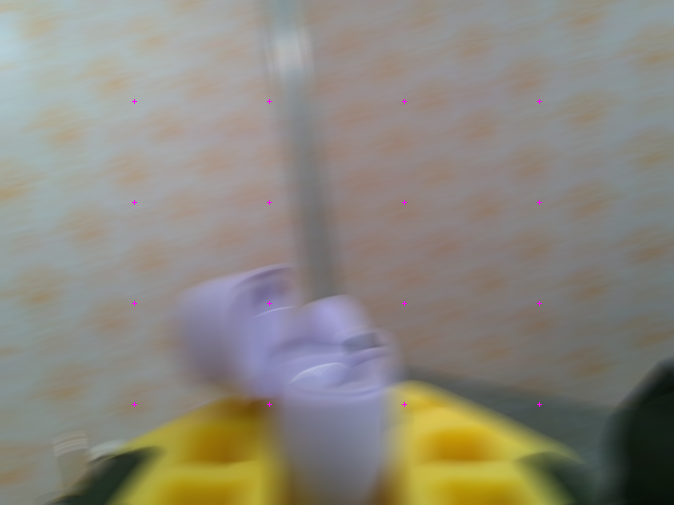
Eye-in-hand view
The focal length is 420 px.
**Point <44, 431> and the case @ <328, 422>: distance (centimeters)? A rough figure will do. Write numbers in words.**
Fifty-eight centimetres.

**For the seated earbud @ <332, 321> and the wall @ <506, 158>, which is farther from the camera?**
The wall.

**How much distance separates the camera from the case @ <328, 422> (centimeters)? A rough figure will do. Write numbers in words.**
Six centimetres.

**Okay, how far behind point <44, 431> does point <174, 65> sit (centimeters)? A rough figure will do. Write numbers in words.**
Thirteen centimetres.

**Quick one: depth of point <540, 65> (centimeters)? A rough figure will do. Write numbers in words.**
Fifty-six centimetres.

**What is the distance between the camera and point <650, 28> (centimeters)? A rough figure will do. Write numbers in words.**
Forty-nine centimetres.

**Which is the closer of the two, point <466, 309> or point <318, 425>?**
Point <318, 425>.

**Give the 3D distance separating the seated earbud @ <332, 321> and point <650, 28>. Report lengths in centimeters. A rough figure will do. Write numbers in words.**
Sixty-two centimetres.

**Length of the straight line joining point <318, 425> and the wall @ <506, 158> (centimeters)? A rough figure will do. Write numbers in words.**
Sixty-four centimetres.

